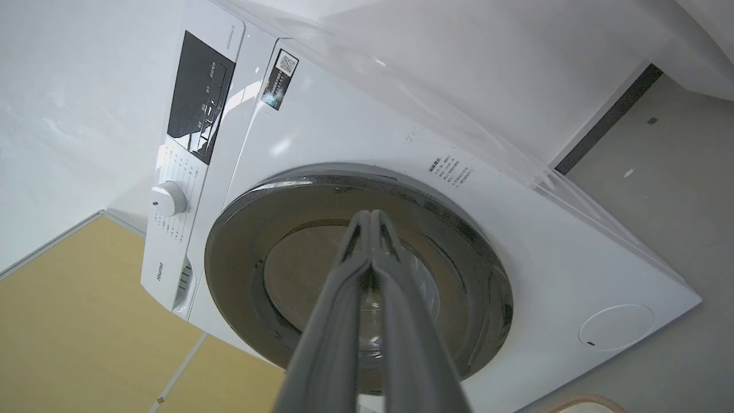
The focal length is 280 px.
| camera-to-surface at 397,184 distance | 13.4 in |
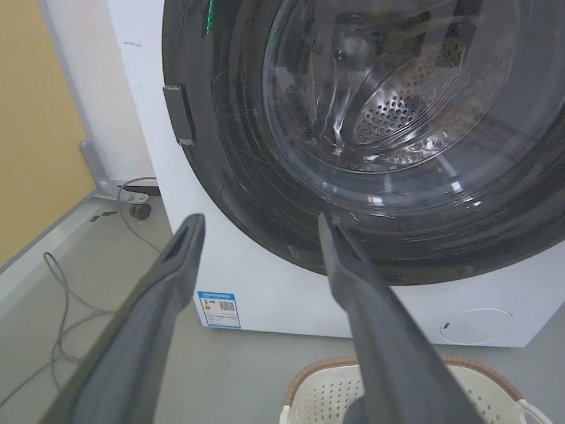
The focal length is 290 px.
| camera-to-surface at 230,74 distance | 11.2 in |
